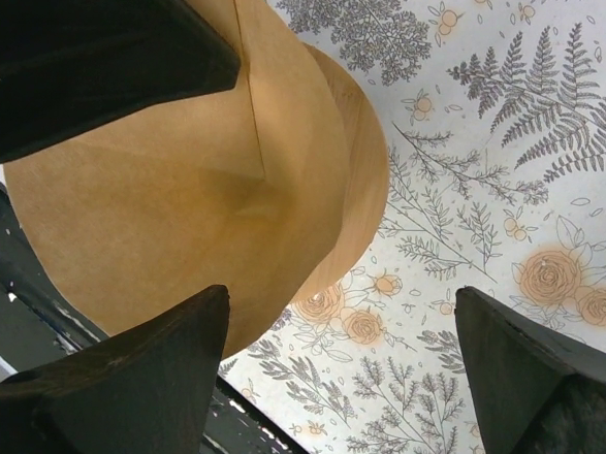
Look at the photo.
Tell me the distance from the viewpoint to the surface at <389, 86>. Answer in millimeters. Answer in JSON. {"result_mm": 317}
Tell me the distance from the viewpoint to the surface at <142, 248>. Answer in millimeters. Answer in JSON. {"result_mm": 167}
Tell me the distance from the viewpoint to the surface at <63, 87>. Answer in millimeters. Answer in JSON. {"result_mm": 116}
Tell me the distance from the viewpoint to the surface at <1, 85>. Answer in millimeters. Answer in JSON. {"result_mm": 107}
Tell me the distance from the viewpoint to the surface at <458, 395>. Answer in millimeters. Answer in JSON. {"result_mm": 330}
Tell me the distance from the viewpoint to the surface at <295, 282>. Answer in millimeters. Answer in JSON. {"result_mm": 130}
